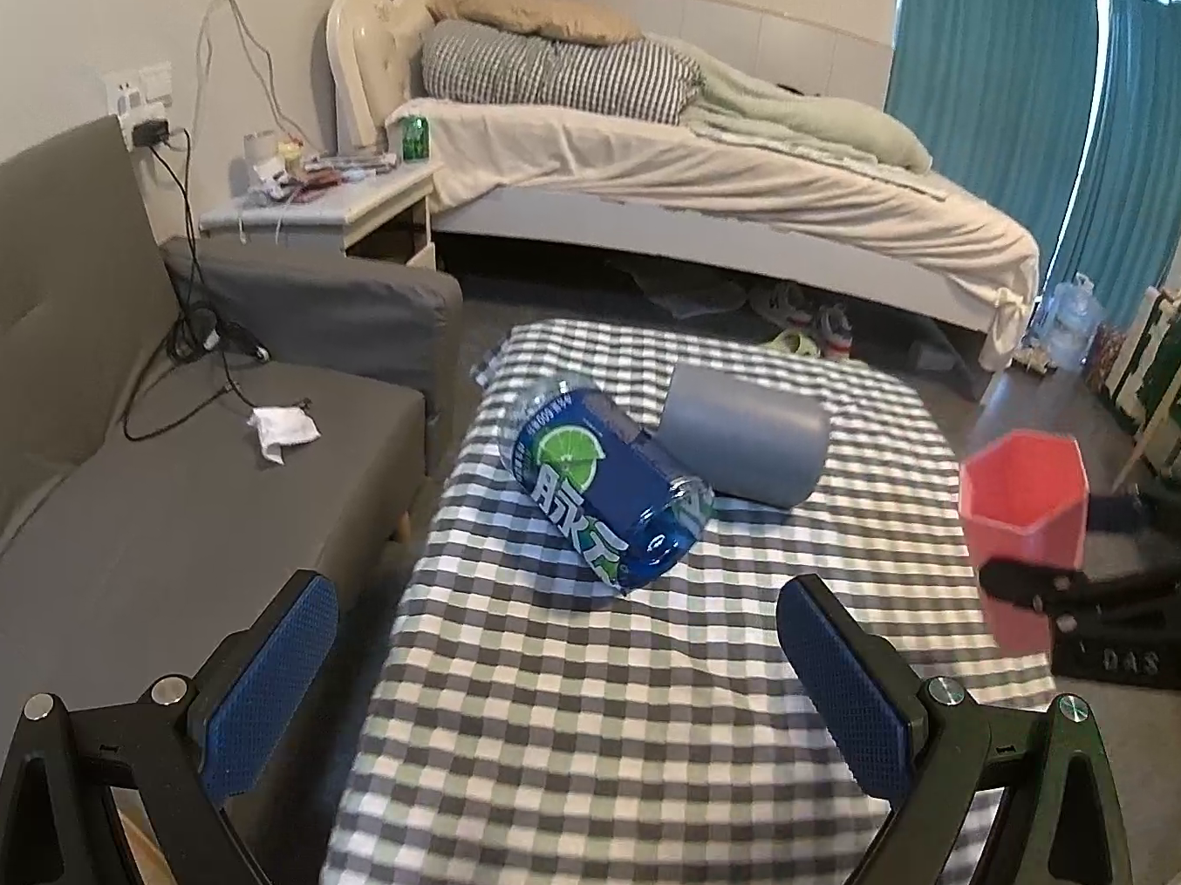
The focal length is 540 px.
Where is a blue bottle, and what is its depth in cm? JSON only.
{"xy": [604, 488], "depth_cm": 24.5}
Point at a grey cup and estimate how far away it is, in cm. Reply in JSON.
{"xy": [746, 435], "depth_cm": 29.1}
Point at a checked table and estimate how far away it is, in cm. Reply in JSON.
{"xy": [577, 741], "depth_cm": 20.3}
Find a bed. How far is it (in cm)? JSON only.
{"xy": [706, 195], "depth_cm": 124.0}
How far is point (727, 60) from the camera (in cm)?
211.7
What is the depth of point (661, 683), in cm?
22.7
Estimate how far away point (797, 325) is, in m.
1.53
